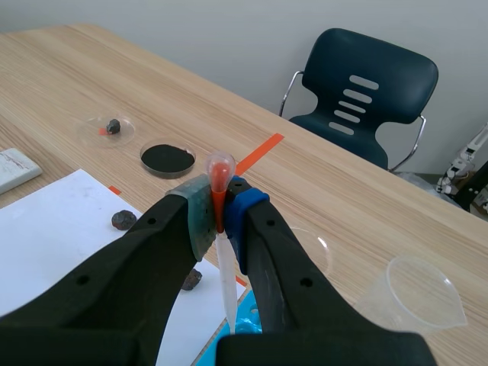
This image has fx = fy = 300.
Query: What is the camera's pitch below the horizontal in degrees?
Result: Roughly 43 deg.
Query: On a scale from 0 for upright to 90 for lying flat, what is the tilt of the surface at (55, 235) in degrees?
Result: Roughly 90 deg.
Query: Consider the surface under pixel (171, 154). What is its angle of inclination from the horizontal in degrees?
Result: Roughly 1 deg.
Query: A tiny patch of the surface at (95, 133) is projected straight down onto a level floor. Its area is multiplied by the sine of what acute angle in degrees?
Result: Roughly 90 deg.
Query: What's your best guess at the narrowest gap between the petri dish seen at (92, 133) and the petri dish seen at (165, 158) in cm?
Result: Roughly 3.0cm.
